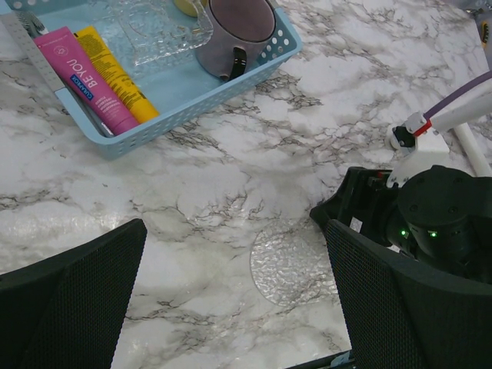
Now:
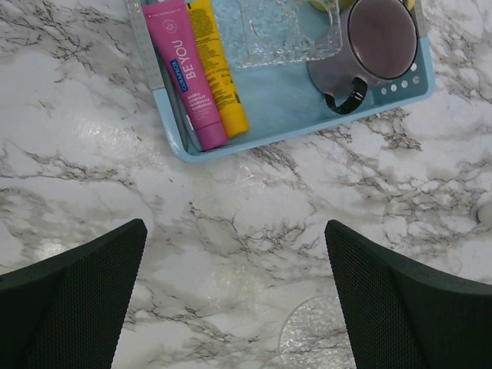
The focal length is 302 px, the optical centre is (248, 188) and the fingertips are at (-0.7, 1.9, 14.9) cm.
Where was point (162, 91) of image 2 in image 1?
[65, 92]
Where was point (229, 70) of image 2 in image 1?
[128, 76]
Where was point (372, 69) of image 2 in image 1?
[243, 37]
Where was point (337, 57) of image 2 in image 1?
[214, 38]
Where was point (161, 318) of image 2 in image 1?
[136, 320]
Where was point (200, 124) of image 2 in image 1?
[114, 123]
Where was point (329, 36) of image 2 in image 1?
[199, 21]
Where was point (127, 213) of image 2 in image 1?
[70, 227]
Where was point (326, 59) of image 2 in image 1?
[207, 44]
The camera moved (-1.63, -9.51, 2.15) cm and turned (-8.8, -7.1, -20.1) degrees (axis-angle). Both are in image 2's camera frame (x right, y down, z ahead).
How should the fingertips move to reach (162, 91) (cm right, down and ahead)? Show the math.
Match in image 1: (65, 92)
Lens distortion: small
With the camera's turn undone = (65, 92) rotated by (8.8, 7.1, 20.1) degrees = (152, -7)
Parallax in y = -7 − 91 = -98 px
Pixels from centre = -7 − 188 = -195 px
Depth = (focal length × move down − pixels from centre × move ahead) ÷ parallax = (302 × (-9.51) − (-195) × 2.15) ÷ (-98) = (-2872.02 − (-419.25)) ÷ (-98) = -2452.77 ÷ (-98) = 25.0 cm
Right of the camera = (x − centre x) × depth ÷ focal length = (162 − 248) × 25.0 ÷ 302 = -7.1 cm
Down from the camera = (y − centre y) × depth ÷ focal length = (91 − 188) × 25.0 ÷ 302 = -8.0 cm
Offset = (right, down, depth) − fingertips = (-7.1, -8.0, 25.0) − (-0.7, 1.9, 14.9) = (-6.4, -9.9, 10.1) cm
Would closing now pinch that exact spot? no
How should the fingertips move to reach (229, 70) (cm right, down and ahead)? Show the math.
Match in image 1: (128, 76)
Lens distortion: small
With the camera's turn undone = (128, 76) rotated by (8.8, 7.1, 20.1) degrees = (216, -5)
Parallax in y = -5 − 70 = -75 px
Pixels from centre = -5 − 188 = -193 px
Depth = (focal length × move down − pixels from centre × move ahead) ÷ parallax = (302 × (-9.51) − (-193) × 2.15) ÷ (-75) = (-2872.02 − (-414.95)) ÷ (-75) = -2457.07 ÷ (-75) = 32.8 cm
Right of the camera = (x − centre x) × depth ÷ focal length = (229 − 248) × 32.8 ÷ 302 = -2.1 cm
Down from the camera = (y − centre y) × depth ÷ focal length = (70 − 188) × 32.8 ÷ 302 = -12.8 cm
Offset = (right, down, depth) − fingertips = (-2.1, -12.8, 32.8) − (-0.7, 1.9, 14.9) = (-1.4, -14.7, 17.9) cm
Would closing now pinch that exact spot? no
